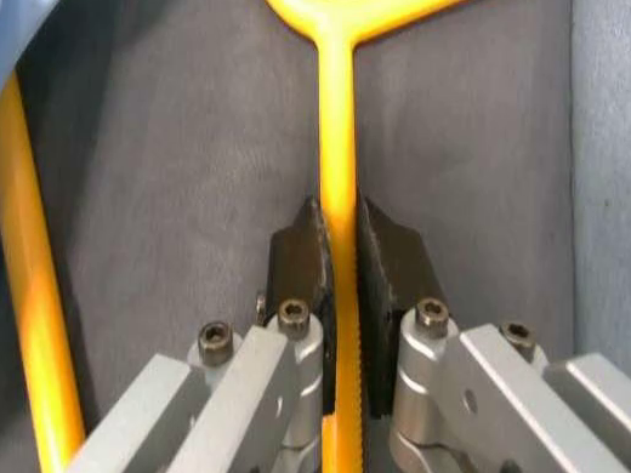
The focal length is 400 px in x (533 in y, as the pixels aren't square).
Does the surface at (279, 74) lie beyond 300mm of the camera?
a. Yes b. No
b

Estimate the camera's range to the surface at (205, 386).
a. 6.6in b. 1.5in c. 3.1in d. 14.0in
c

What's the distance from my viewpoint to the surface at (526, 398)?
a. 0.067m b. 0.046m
a

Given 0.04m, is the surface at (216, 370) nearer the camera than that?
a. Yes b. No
b

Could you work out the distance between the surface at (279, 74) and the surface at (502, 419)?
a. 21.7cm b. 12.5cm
b

